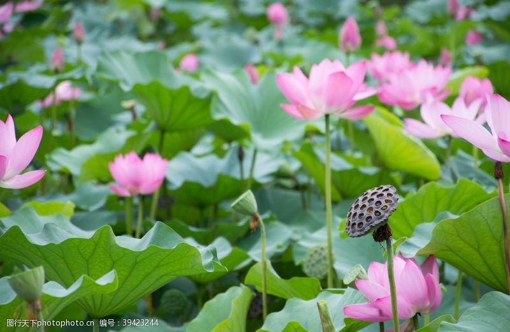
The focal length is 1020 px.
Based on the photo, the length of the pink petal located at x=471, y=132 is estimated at 0.11m.
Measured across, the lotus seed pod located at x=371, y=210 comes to 0.11m.
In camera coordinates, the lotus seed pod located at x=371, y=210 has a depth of 1.67m.
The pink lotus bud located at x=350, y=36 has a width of 0.06m.
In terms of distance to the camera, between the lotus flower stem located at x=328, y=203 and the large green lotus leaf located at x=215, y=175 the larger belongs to the large green lotus leaf.
